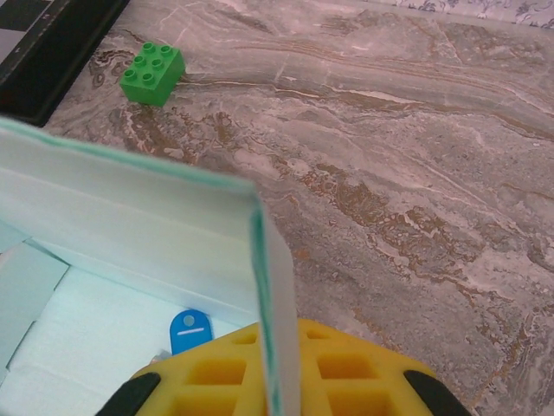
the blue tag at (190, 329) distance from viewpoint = 18.8 cm
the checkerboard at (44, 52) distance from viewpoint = 26.1 cm
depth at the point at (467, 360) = 18.1 cm
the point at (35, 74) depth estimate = 25.7 cm
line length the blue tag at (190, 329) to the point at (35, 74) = 22.9 cm
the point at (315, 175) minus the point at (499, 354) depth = 5.7 cm
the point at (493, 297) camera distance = 19.6 cm
